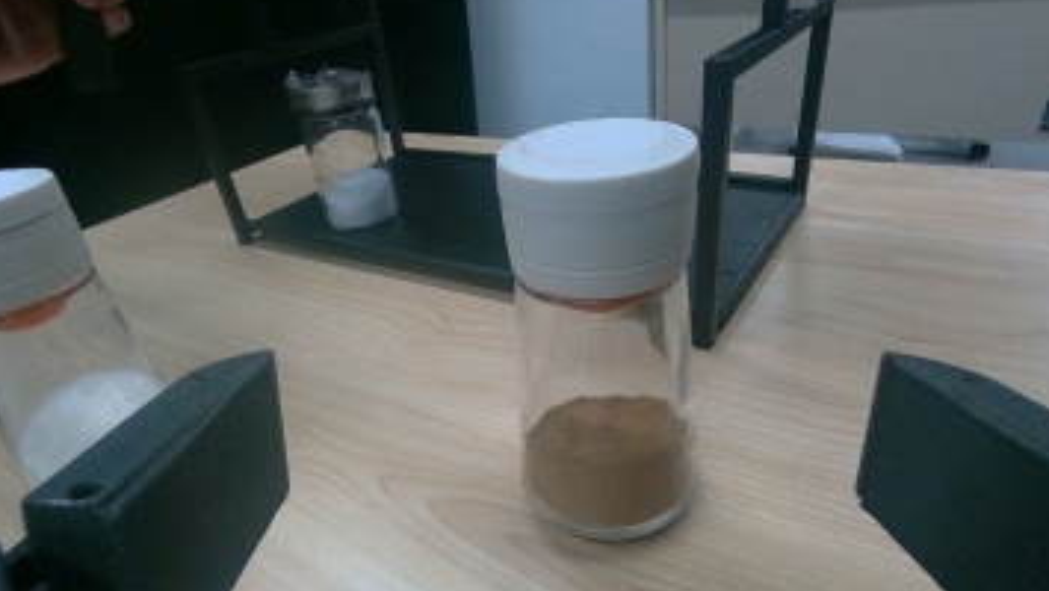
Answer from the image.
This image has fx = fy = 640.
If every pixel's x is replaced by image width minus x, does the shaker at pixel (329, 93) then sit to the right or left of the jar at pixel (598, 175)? Right
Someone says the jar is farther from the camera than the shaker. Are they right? No
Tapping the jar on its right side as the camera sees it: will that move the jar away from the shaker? No
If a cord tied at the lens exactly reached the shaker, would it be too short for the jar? No
